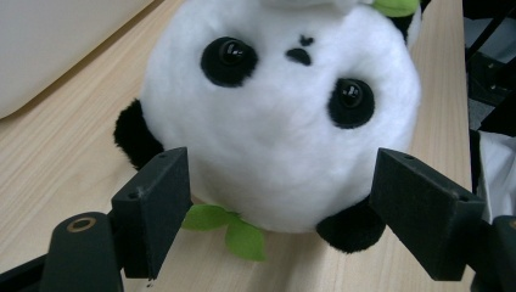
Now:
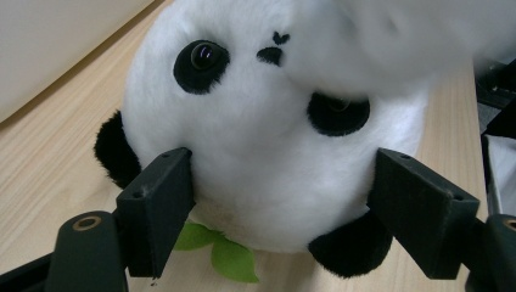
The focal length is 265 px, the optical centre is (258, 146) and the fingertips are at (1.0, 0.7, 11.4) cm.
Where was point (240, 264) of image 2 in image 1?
[251, 243]
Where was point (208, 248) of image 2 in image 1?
[224, 229]
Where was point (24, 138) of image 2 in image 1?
[37, 126]
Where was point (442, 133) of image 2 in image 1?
[433, 126]
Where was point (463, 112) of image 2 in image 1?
[453, 107]
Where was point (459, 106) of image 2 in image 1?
[450, 101]
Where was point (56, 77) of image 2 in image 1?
[66, 69]
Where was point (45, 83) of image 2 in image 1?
[56, 75]
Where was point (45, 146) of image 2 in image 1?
[57, 134]
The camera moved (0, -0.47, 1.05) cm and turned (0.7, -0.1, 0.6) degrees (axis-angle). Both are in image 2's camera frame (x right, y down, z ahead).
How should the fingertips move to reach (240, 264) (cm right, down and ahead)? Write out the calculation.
In image 1: (251, 243)
Lens distortion: small
With the camera's turn undone = (251, 243) rotated by (-0.7, 0.1, -0.6) degrees = (252, 247)
Shift in y = 247 - 264 = -17 px
Pixels from centre = 247 - 146 = 101 px
Depth = (focal length · move down - pixels from centre · move ahead) / shift = (265 · (-0.47) - 101 · 1.05) / (-17) = (-124.55 - 106.05) / (-17) = -230.6 / (-17) = 13.6 cm
Right of the camera = (x - centre x) · depth / focal length = (240 - 258) · 13.6 / 265 = -0.9 cm
Down from the camera = (y - centre y) · depth / focal length = (264 - 146) · 13.6 / 265 = 6.1 cm
Offset = (right, down, depth) - fingertips = (-0.9, 6.1, 13.6) - (1.0, 0.7, 11.4) = (-1.9, 5.4, 2.2) cm
Between the fingers? no
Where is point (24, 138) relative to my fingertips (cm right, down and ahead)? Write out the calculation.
In image 1: (37, 126)
Lens distortion: small
With the camera's turn undone = (37, 126) rotated by (-0.7, 0.1, -0.6) degrees = (38, 132)
Shift in x = 38 - 24 = 14 px
Pixels from centre = 38 - 258 = -220 px
Depth = (focal length · move right - pixels from centre · move ahead) / shift = (265 · 0 - (-220) · 1.05) / 14 = (0 - (-231)) / 14 = 231 / 14 = 16.5 cm
Right of the camera = (x - centre x) · depth / focal length = (24 - 258) · 16.5 / 265 = -14.6 cm
Down from the camera = (y - centre y) · depth / focal length = (138 - 146) · 16.5 / 265 = -0.5 cm
Offset = (right, down, depth) - fingertips = (-14.6, -0.5, 16.5) - (1.0, 0.7, 11.4) = (-15.6, -1.2, 5.1) cm
Between the fingers? no
